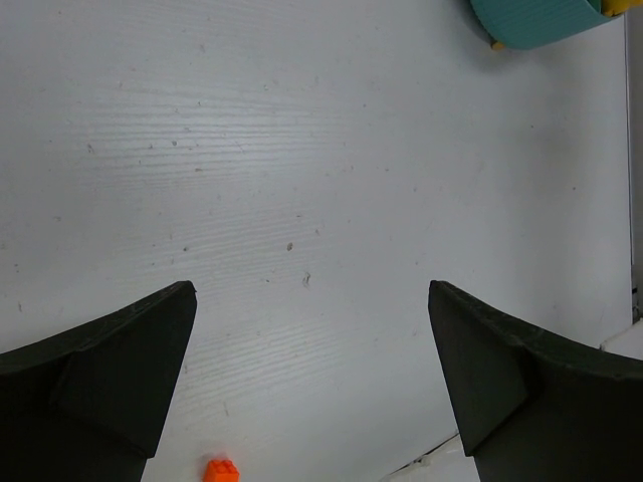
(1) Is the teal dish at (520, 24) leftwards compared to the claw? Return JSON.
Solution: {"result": false}
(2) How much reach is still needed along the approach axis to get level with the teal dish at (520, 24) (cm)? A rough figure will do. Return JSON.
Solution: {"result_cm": 28}
